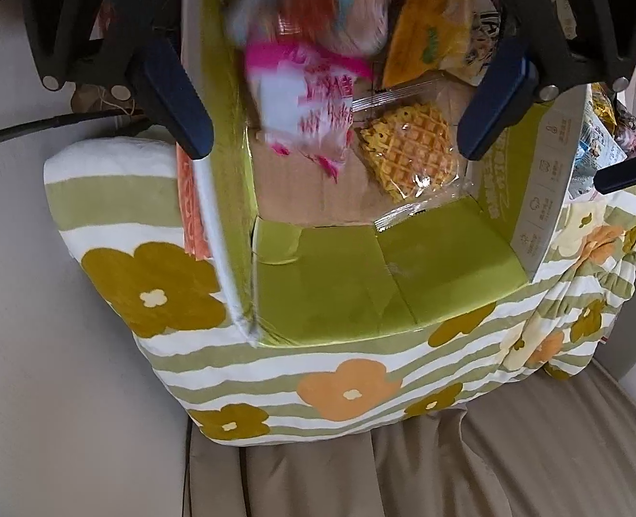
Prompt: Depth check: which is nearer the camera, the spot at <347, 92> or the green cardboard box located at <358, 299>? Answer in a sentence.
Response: Between the spot at <347, 92> and the green cardboard box located at <358, 299>, the one more in the foreground is the spot at <347, 92>.

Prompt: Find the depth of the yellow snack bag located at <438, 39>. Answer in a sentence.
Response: Looking through the camera, the yellow snack bag located at <438, 39> is about 0.142 meters away.

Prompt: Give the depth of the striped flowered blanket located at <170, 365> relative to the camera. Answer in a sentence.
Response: Seen from the camera, the striped flowered blanket located at <170, 365> lies at a depth of 0.594 meters.

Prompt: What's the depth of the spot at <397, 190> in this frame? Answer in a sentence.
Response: From where the picture was taken, the spot at <397, 190> is about 0.240 meters away.

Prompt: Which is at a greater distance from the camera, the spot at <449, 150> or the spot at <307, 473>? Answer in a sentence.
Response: Of the spot at <449, 150> and the spot at <307, 473>, the camera is farther from the spot at <307, 473>.

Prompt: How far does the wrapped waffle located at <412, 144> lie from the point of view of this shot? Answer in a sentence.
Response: Measured from the camera, the wrapped waffle located at <412, 144> is 0.221 meters away.

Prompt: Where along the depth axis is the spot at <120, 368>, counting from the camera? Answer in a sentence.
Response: From the look of it, the spot at <120, 368> is 0.648 meters from the camera.

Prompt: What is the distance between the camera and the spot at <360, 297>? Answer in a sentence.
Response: In this image, the depth of the spot at <360, 297> is roughly 0.224 meters.

